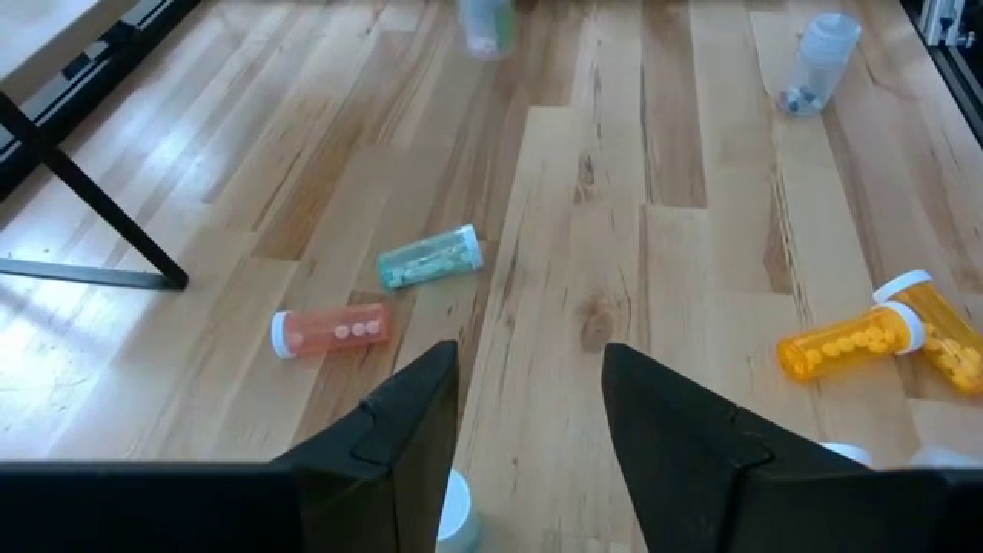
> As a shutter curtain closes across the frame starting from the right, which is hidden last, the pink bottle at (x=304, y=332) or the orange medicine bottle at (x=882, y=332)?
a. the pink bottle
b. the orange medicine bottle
a
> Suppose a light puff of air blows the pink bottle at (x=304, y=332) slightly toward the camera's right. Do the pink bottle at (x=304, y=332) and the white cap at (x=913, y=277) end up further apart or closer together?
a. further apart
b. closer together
b
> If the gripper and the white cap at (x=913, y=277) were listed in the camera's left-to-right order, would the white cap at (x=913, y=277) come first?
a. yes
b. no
b
